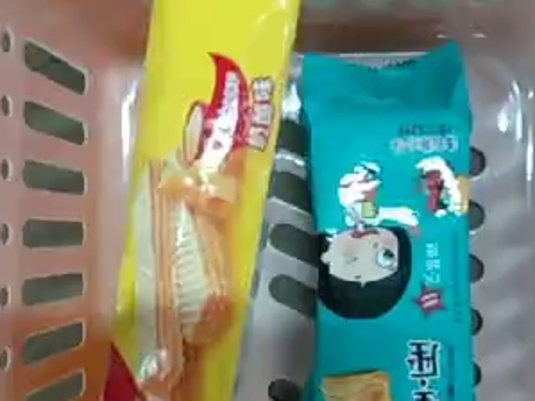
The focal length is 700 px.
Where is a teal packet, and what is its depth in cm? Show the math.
Location: (387, 153)
Endpoints: (321, 258), (467, 254)
Size in pixels = sqrt((467 - 321)^2 + (258 - 254)^2) = 146 px
True size ≈ 4.2 cm
Distance = focal length * true size / size in pixels = 700 * 4.2 / 146 = 20.1 cm
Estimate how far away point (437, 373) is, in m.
0.204
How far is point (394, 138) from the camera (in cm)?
20.6
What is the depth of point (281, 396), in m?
0.246
